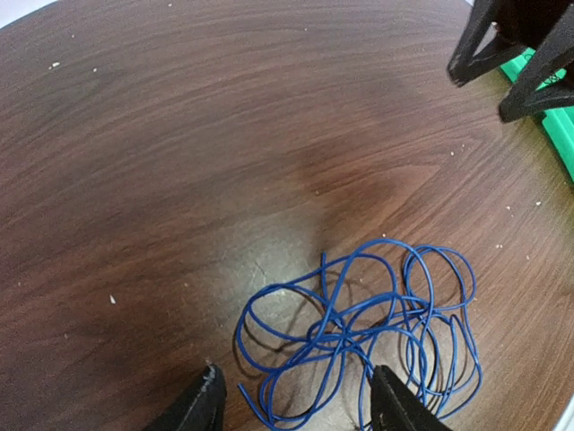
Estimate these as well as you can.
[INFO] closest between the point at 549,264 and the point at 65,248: The point at 65,248.
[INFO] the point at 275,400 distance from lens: 0.144 metres.
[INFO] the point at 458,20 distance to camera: 0.390 metres.
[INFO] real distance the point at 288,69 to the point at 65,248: 0.219 metres.
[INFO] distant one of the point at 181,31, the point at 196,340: The point at 181,31.
